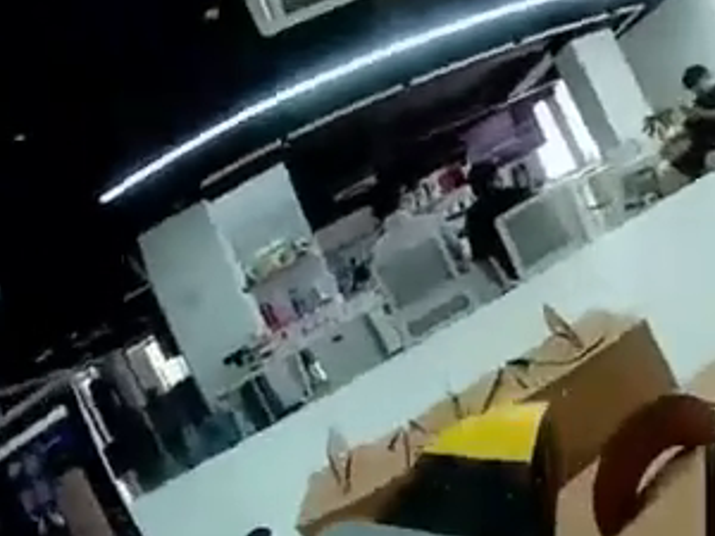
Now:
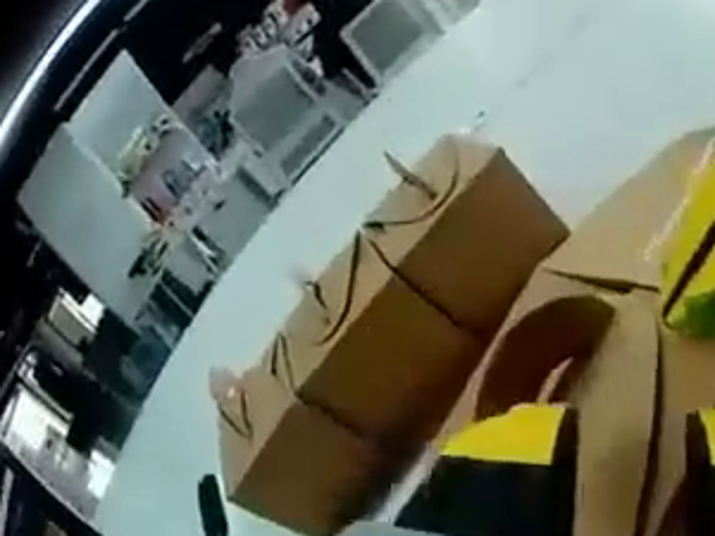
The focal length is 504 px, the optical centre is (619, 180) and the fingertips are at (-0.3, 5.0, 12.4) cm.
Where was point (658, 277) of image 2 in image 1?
out of view
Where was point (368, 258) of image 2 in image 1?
[508, 384]
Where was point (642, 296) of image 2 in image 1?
out of view
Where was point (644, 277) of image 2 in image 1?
out of view
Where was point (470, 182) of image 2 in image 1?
[614, 340]
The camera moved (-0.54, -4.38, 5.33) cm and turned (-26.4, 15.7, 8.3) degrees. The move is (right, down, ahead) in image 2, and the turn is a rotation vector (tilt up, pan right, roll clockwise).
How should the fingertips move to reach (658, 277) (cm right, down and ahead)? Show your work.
In image 1: out of view, so can't triangulate
Depth by eye ~ 16.6 cm
Right of the camera = (x - centre x) * depth / focal length = (658 - 619) * 16.6 / 504 = 1.3 cm
Down from the camera = (y - centre y) * depth / focal length = (277 - 180) * 16.6 / 504 = 3.2 cm
Offset = (right, down, depth) - fingertips = (1.3, 3.2, 16.6) - (-0.3, 5.0, 12.4) = (1.6, -1.8, 4.2) cm
Between the fingers? no
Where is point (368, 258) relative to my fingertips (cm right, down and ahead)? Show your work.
In image 1: (508, 384)
Lens distortion: too large to triangulate
Depth by eye ~ 28.6 cm
Right of the camera ~ -15.8 cm
Down from the camera ~ 4.9 cm
Offset = (right, down, depth) - fingertips = (-15.8, 4.9, 28.6) - (-0.3, 5.0, 12.4) = (-15.5, -0.1, 16.2) cm
Between the fingers? no
